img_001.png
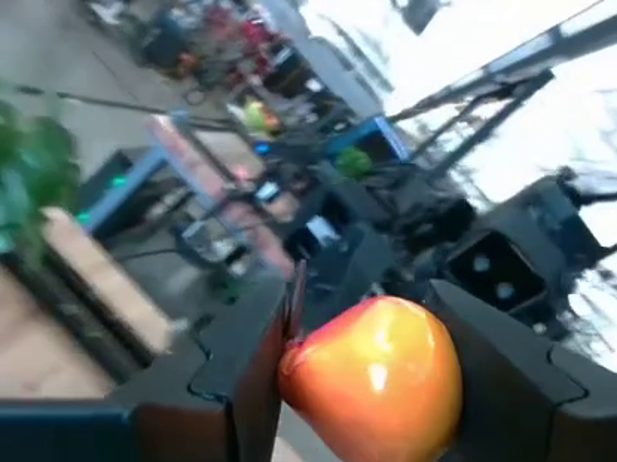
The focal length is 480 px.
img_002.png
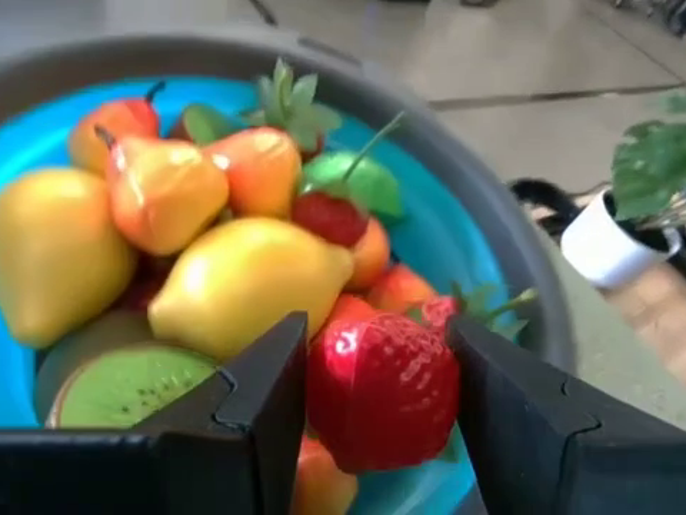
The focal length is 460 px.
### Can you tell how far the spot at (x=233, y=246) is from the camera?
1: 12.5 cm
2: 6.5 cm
1

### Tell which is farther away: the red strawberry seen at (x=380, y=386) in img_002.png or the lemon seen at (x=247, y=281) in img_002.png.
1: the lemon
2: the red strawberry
1

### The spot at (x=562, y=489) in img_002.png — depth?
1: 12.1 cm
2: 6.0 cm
2

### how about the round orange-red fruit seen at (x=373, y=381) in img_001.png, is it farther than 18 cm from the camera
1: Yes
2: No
2

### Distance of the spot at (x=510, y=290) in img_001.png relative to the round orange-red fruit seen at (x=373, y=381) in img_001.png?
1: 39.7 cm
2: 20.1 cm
2

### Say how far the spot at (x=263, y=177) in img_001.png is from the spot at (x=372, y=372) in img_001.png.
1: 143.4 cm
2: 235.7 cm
1

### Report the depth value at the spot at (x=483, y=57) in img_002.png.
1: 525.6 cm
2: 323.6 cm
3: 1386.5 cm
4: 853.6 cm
2

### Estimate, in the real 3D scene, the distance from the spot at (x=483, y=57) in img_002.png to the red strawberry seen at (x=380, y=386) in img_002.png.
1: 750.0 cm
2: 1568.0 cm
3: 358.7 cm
3

